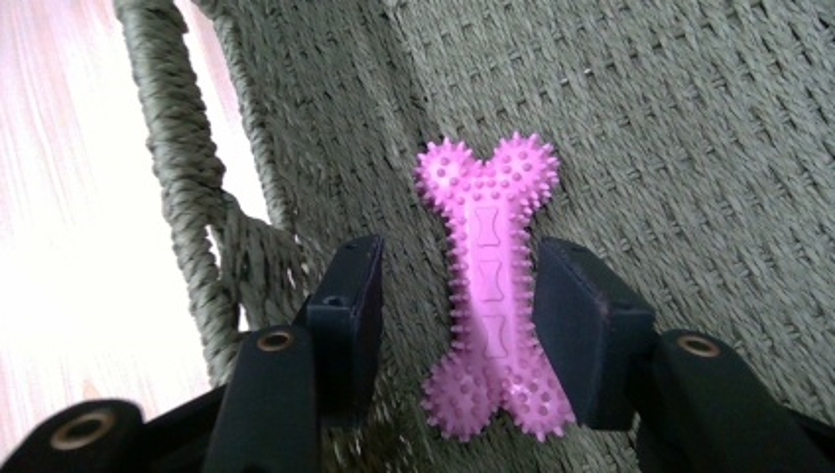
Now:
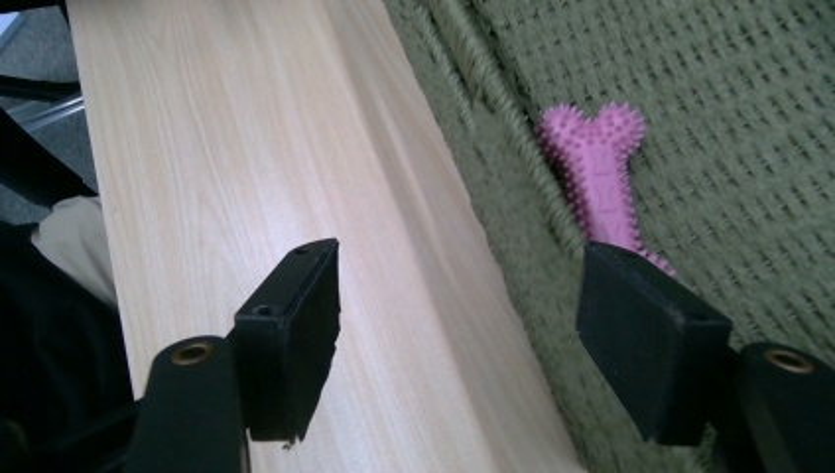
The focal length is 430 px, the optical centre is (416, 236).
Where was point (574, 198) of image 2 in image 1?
[452, 275]
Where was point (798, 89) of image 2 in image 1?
[793, 95]
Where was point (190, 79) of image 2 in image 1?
[30, 86]
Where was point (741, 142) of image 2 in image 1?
[701, 178]
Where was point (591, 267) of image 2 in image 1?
on the gripper
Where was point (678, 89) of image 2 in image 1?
[624, 97]
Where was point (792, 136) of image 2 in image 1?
[774, 169]
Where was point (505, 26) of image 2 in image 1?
[399, 5]
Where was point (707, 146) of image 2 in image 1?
[654, 184]
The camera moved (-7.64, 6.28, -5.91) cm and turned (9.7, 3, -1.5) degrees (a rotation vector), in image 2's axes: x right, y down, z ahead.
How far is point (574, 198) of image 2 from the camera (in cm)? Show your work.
In image 1: (452, 275)
Lens distortion: small
Corrected for the turn = (452, 275) rotated by (-9.7, -3, 1.5) degrees = (428, 351)
Disparity in y = 351 − 198 = 153 px
Pixels from centre = 351 − 236 = 115 px
Depth = (focal length × move down − pixels from centre × move ahead) ÷ disparity = (430 × 6.28 − 115 × (-5.91)) ÷ 153 = (2700.4 − (-679.65)) ÷ 153 = 3380.05 ÷ 153 = 22.1 cm
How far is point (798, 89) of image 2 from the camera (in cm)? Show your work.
In image 1: (793, 95)
Lens distortion: small
Corrected for the turn = (793, 95) rotated by (-9.7, -3, 1.5) degrees = (745, 185)
Disparity in y = 185 − 89 = 96 px
Pixels from centre = 185 − 236 = -51 px
Depth = (focal length × move down − pixels from centre × move ahead) ÷ disparity = (430 × 6.28 − (-51) × (-5.91)) ÷ 96 = (2700.4 − 301.41) ÷ 96 = 2398.99 ÷ 96 = 25.0 cm
